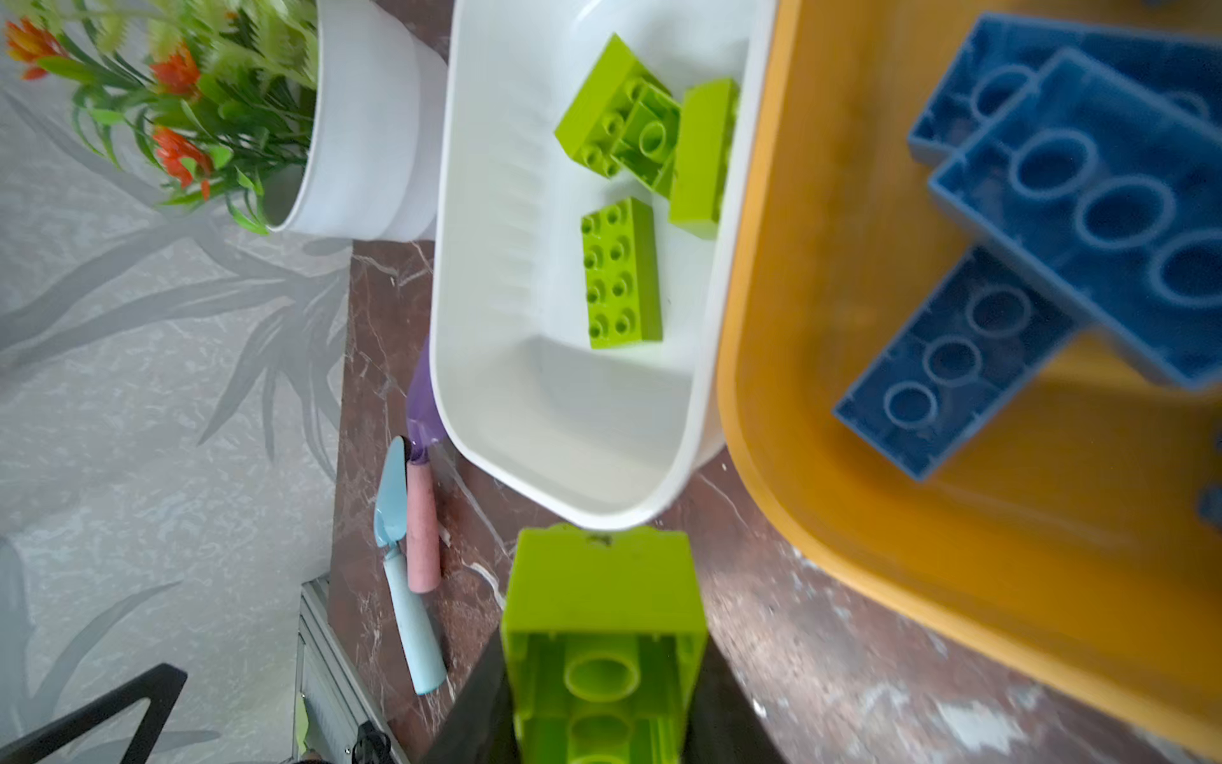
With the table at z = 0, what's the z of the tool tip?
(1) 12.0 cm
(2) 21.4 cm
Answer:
(1)
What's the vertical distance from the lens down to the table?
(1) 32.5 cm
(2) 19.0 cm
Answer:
(2)
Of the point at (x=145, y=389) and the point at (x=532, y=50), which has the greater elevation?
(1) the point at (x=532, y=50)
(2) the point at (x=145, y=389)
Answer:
(2)
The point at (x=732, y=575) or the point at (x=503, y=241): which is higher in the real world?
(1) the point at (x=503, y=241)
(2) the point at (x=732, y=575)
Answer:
(1)
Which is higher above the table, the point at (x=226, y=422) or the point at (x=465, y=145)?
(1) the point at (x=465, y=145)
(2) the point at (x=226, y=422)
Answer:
(2)
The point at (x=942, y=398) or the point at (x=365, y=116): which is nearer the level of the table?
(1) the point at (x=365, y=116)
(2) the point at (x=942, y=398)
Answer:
(2)
